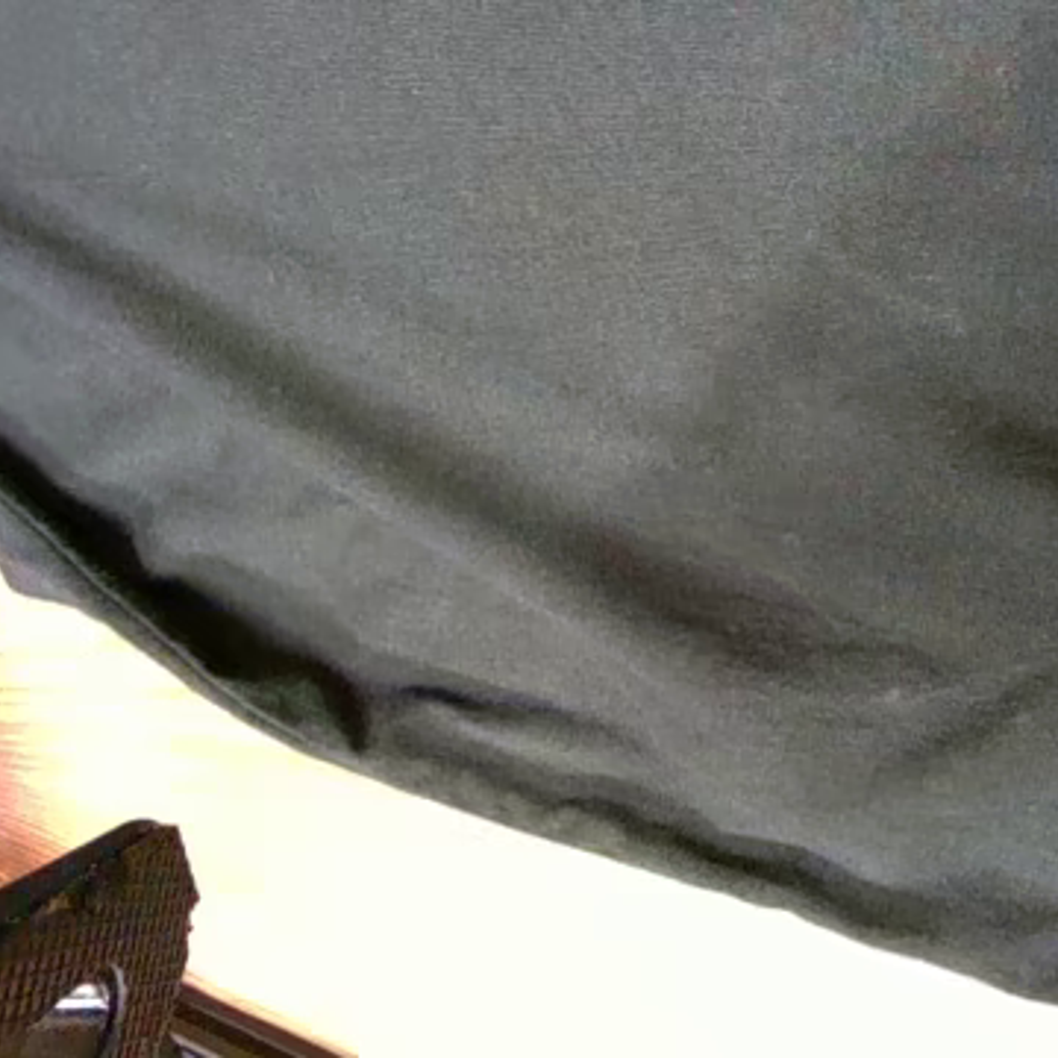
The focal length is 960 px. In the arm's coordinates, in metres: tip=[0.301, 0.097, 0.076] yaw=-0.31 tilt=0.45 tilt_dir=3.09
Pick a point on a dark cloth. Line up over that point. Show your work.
Dark cloth: pixel (806, 436)
Where the gripper would land: (853, 493)
Offset right in the picture ≈ -0.009 m
Offset up in the picture ≈ 0.010 m
Picture right, in the arm's axes = (cos(yaw), sin(yaw)) = (cos(-0.31), sin(-0.31)) = (0.952, -0.305)
Picture up, in the arm's axes = (-sin(yaw), cos(yaw)) = (0.305, 0.952)
Move = offset right × picture right + offset up × picture up = -0.009 × (0.952, -0.305) + 0.010 × (0.305, 0.952) = (-0.006, 0.012) m
Target = tip + move = (0.301, 0.097) + (-0.006, 0.012) = (0.295, 0.109) m
Length of the move = √((-0.006)² + 0.012²) = 0.013 m
Lined up already (within 0.02 m)? 0.013 < 0.02, so yes
